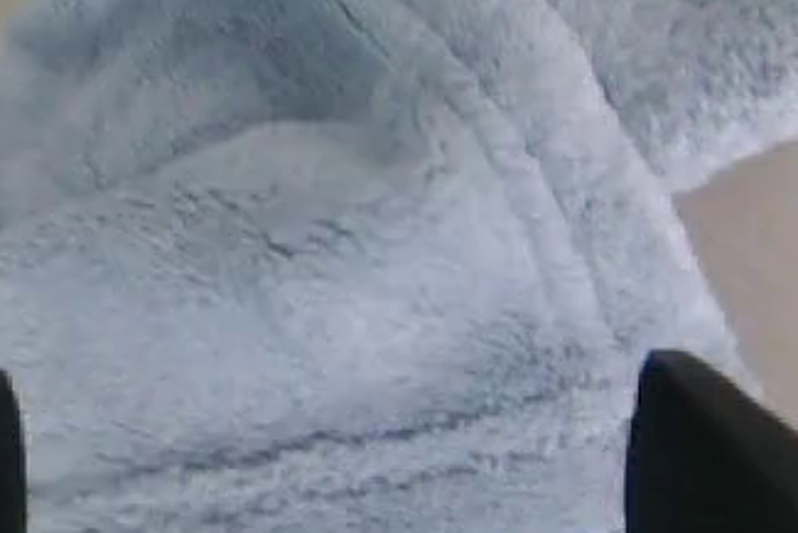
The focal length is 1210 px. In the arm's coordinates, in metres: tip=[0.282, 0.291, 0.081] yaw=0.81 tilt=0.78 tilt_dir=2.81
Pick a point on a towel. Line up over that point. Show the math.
Towel: at (352, 224)
Going straight down, the gripper lands at: (469, 479)
Gap right in the picture ≈ -0.013 m
Gap up in the picture ≈ 0.034 m
Picture right, in the arm's axes = (cos(yaw), sin(yaw)) = (cos(0.81), sin(0.81)) = (0.689, 0.724)
Picture up, in the arm's axes = (-sin(yaw), cos(yaw)) = (-0.724, 0.689)
Move = gap right × picture right + gap up × picture up = -0.013 × (0.689, 0.724) + 0.034 × (-0.724, 0.689) = (-0.034, 0.014) m
Goal = tip + move = (0.282, 0.291) + (-0.034, 0.014) = (0.248, 0.305) m
Length of the move = √((-0.034)² + 0.014²) = 0.037 m
Lined up already (within 0.02 m)? 0.037 ≥ 0.02, so no
